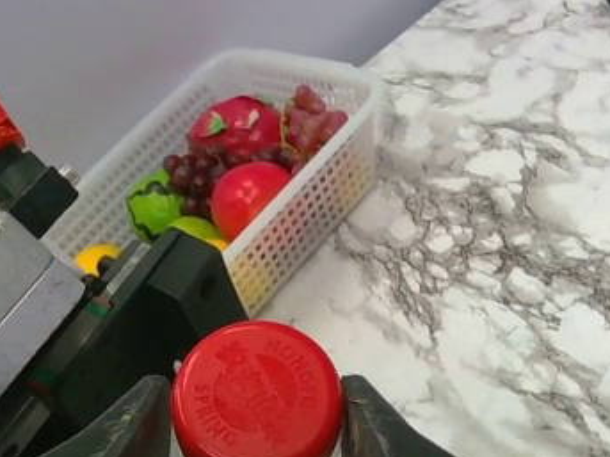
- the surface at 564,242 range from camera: 55.8 cm
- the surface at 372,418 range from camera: 11.2 cm
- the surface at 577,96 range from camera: 66.6 cm
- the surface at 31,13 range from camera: 67.3 cm
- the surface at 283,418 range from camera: 11.9 cm
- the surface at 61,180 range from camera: 14.7 cm
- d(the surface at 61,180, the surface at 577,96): 61.1 cm
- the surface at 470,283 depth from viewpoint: 56.7 cm
